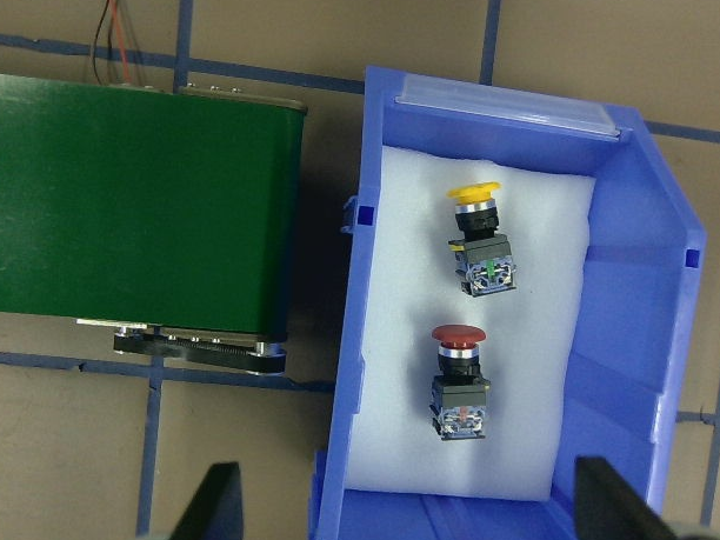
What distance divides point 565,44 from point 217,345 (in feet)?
1.178

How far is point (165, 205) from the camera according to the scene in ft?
1.176

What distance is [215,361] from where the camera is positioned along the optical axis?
14.62 inches

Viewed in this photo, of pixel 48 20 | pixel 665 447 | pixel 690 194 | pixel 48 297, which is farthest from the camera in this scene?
pixel 690 194

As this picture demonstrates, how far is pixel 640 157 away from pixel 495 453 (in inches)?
9.51

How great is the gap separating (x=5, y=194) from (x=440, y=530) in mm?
367

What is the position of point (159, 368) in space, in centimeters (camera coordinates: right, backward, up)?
(-15.8, -43.2, -7.8)

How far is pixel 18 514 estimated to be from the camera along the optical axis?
0.429 meters

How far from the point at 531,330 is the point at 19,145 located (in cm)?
38.0

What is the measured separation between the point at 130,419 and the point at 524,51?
0.430 meters

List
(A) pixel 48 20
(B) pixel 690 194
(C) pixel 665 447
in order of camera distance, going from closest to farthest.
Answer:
(C) pixel 665 447, (A) pixel 48 20, (B) pixel 690 194

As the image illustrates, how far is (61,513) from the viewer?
1.417ft

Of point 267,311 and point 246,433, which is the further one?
point 246,433

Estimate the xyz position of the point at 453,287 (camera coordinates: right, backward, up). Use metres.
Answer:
(0.071, -0.417, -0.013)

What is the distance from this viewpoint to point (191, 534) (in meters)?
0.111

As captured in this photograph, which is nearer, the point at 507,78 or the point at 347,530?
the point at 347,530

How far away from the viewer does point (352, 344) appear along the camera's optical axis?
30.1cm

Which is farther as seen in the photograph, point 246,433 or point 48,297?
point 246,433

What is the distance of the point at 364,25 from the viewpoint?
429mm

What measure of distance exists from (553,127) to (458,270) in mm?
120

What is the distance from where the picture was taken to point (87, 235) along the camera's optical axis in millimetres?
356

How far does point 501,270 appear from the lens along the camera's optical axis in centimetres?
38.9

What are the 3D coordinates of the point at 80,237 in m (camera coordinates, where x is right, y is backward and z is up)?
(-0.181, -0.356, 0.021)
